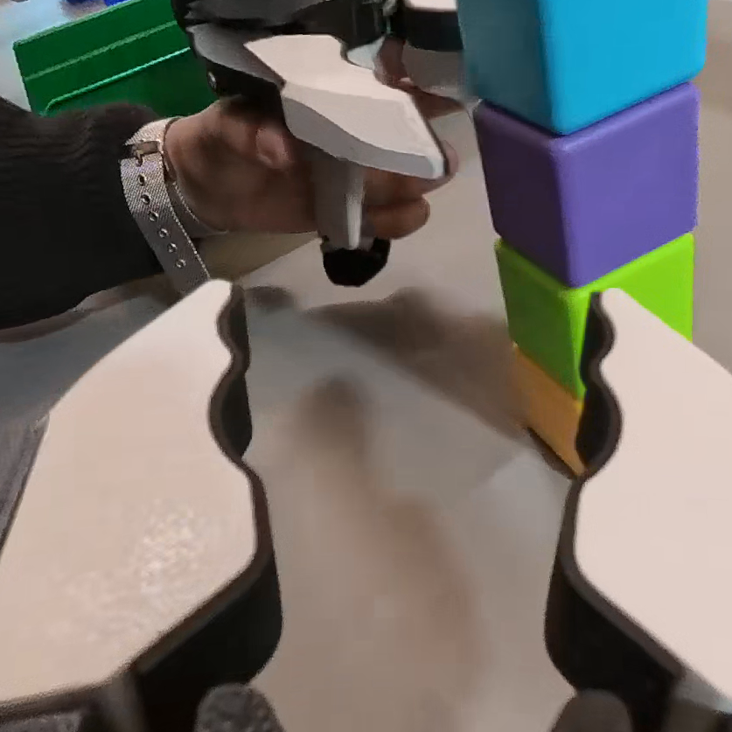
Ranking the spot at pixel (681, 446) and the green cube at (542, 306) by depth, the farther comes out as the green cube at (542, 306).
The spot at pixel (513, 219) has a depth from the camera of 18.3 centimeters.
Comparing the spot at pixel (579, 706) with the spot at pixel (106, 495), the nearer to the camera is the spot at pixel (579, 706).
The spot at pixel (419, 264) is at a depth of 35.8 centimeters.
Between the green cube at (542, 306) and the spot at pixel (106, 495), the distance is 13.7 centimeters.
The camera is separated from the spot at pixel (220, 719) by 6.2 centimeters.
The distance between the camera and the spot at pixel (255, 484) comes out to 8.5 centimeters.
